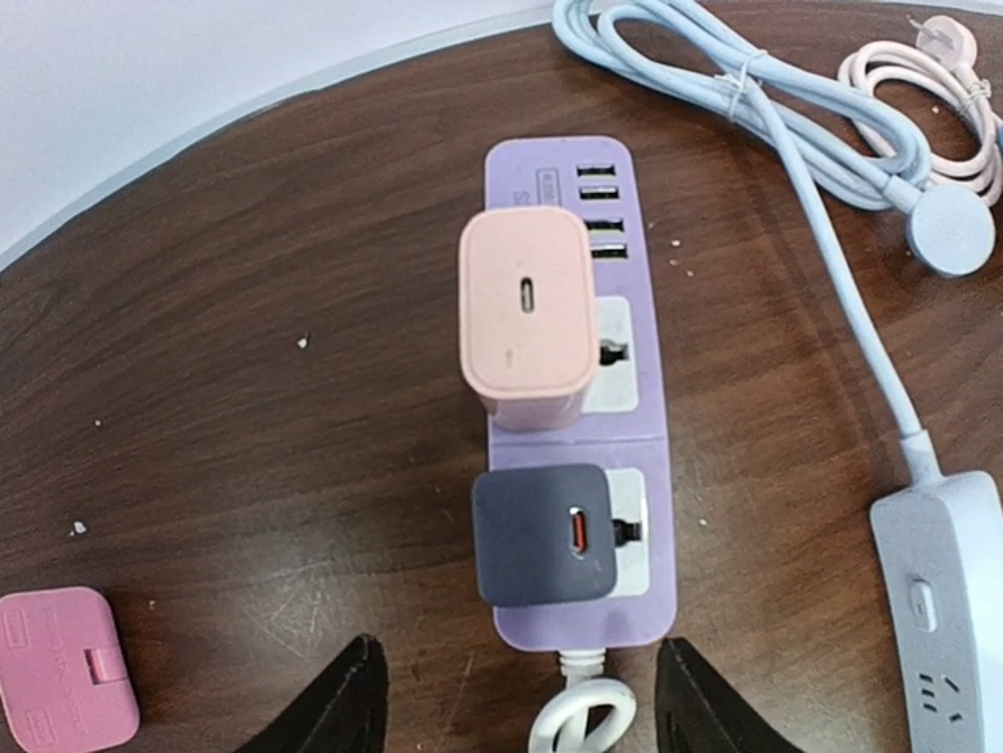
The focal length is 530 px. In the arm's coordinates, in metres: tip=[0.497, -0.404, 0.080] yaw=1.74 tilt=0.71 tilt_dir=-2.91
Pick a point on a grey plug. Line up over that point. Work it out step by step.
Grey plug: pixel (541, 537)
Where the gripper would land: (527, 635)
Gap right in the picture ≈ 0.003 m
Gap up in the picture ≈ 0.026 m
Picture right, in the arm's axes = (cos(yaw), sin(yaw)) = (cos(1.74), sin(1.74)) = (-0.168, 0.986)
Picture up, in the arm's axes = (-sin(yaw), cos(yaw)) = (-0.986, -0.168)
Move = gap right × picture right + gap up × picture up = 0.003 × (-0.168, 0.986) + 0.026 × (-0.986, -0.168) = (-0.026, -0.001) m
Goal = tip + move = (0.497, -0.404) + (-0.026, -0.001) = (0.471, -0.405) m
Length of the move = √((-0.026)² + (-0.001)²) = 0.026 m
Already lined up (within 0.02 m)? 0.026 ≥ 0.02, so no
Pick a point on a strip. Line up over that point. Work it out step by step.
Strip: pixel (541, 173)
Where the gripper would land: (527, 635)
Gap right in the picture ≈ 0.004 m
Gap up in the picture ≈ 0.137 m
Picture right, in the arm's axes = (cos(yaw), sin(yaw)) = (cos(1.74), sin(1.74)) = (-0.168, 0.986)
Picture up, in the arm's axes = (-sin(yaw), cos(yaw)) = (-0.986, -0.168)
Move = gap right × picture right + gap up × picture up = 0.004 × (-0.168, 0.986) + 0.137 × (-0.986, -0.168) = (-0.136, -0.019) m
Goal = tip + move = (0.497, -0.404) + (-0.136, -0.019) = (0.361, -0.423) m
Length of the move = √((-0.136)² + (-0.019)²) = 0.137 m
Already lined up (within 0.02 m)? 0.137 ≥ 0.02, so no
